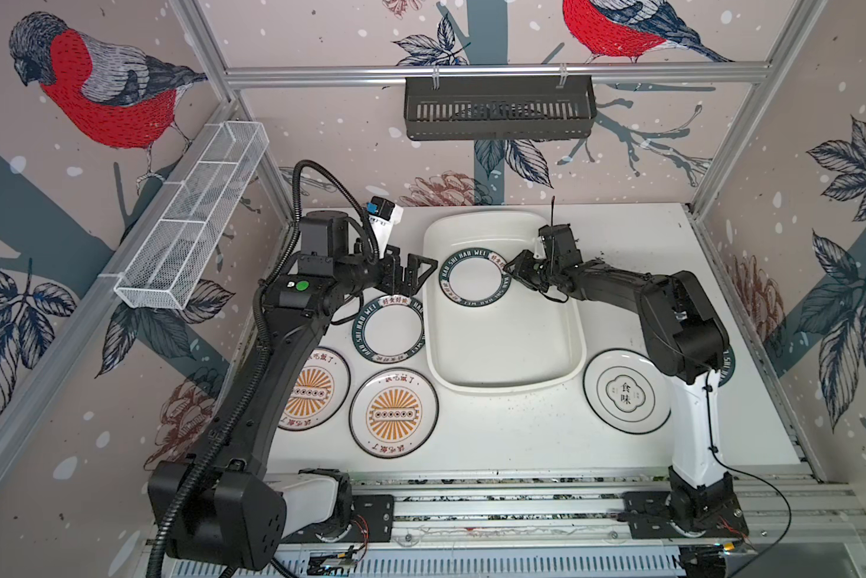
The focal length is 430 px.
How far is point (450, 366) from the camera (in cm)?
92.6
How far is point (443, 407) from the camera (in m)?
0.876
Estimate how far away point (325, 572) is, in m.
0.727
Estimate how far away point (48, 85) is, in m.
0.591
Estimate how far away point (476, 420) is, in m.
0.867
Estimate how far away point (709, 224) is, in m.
1.244
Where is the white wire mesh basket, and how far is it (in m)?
(167, 267), 0.718 m
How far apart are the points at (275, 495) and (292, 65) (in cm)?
84.1
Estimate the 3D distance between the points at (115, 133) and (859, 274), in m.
1.264
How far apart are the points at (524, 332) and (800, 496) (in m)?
0.579
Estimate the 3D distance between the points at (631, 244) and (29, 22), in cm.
123.1
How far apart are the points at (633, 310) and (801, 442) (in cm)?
59.5
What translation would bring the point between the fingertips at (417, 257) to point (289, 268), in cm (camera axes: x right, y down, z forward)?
-15.4, 1.1, -18.1
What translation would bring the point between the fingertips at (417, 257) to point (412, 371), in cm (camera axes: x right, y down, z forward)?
-3.0, 24.7, 14.7
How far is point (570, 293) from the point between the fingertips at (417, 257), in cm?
29.8
